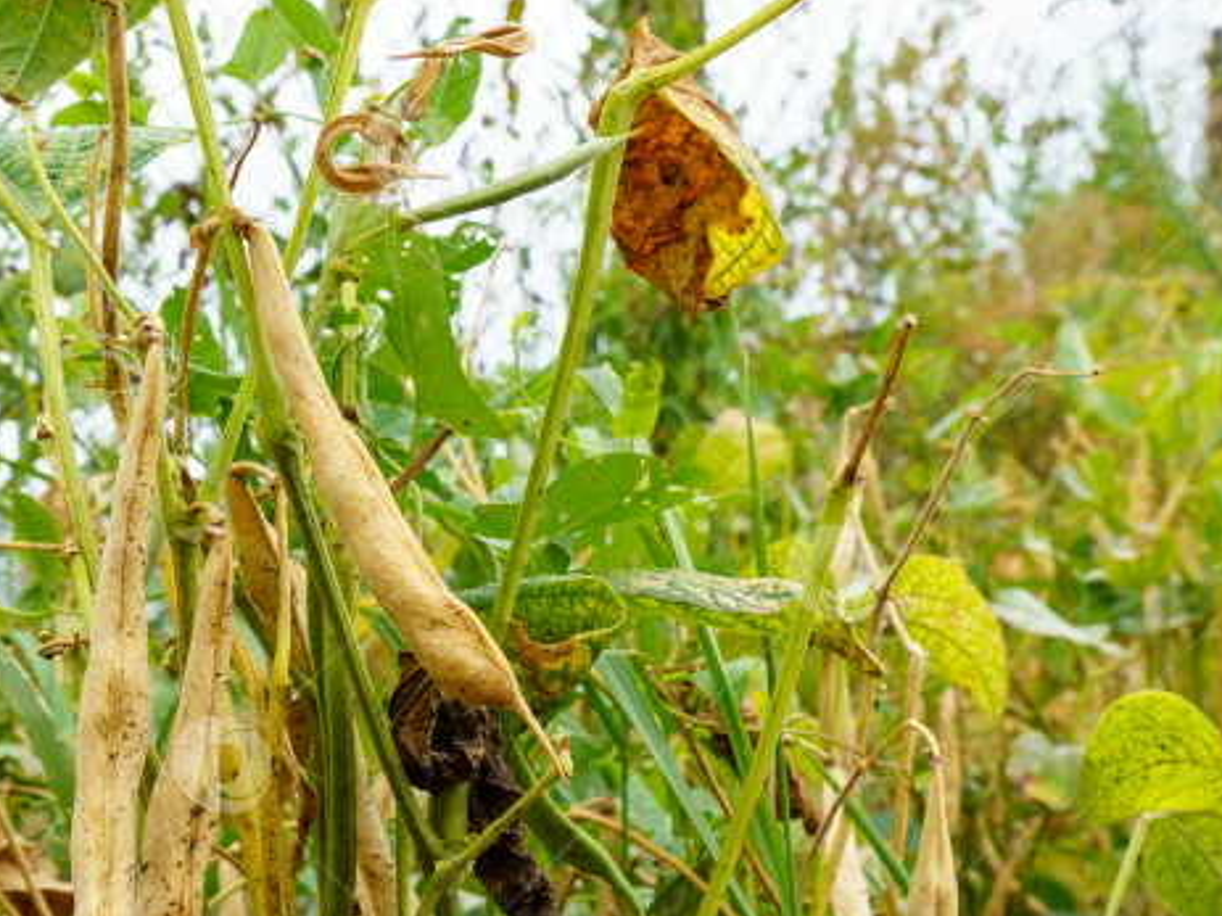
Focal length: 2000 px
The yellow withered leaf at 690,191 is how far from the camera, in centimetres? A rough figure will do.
34 centimeters
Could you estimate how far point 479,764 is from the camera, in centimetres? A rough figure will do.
34 centimeters
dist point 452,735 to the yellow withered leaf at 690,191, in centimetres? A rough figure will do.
10 centimeters
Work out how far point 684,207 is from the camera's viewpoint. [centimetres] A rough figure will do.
34 centimeters
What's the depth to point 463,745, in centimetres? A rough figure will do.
34 centimeters
